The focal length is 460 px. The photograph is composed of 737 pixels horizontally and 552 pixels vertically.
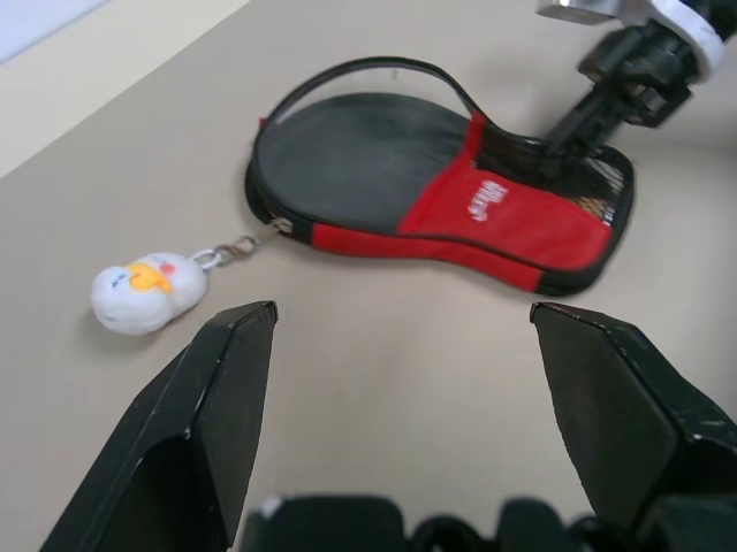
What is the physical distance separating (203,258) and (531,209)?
0.669ft

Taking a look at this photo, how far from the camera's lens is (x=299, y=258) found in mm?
286

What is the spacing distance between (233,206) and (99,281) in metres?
0.106

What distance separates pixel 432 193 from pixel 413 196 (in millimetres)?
12

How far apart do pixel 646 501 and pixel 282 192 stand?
0.860ft

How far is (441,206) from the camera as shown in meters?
0.287

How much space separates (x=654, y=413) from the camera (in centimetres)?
6.3

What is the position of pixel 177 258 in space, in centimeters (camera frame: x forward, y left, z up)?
(24.6, 10.3, 1.2)

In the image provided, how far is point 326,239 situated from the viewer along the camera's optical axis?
273 millimetres

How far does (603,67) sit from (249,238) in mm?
232

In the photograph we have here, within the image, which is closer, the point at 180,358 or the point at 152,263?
the point at 180,358

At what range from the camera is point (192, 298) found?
0.247 m

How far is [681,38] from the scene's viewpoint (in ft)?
0.801

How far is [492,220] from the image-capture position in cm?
27.9

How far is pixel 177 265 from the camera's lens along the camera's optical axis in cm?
24.2

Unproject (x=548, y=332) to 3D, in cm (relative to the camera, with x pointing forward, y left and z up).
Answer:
(9.8, -3.9, -1.2)

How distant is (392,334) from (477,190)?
0.369ft

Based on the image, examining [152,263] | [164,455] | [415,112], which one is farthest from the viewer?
[415,112]

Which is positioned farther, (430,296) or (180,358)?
(430,296)

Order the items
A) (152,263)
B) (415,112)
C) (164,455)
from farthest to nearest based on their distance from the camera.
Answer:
1. (415,112)
2. (152,263)
3. (164,455)

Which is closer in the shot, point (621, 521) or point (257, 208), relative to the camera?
point (621, 521)

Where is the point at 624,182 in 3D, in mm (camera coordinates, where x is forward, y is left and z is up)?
(289, -165, 63)

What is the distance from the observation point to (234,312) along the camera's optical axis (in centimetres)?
9.3
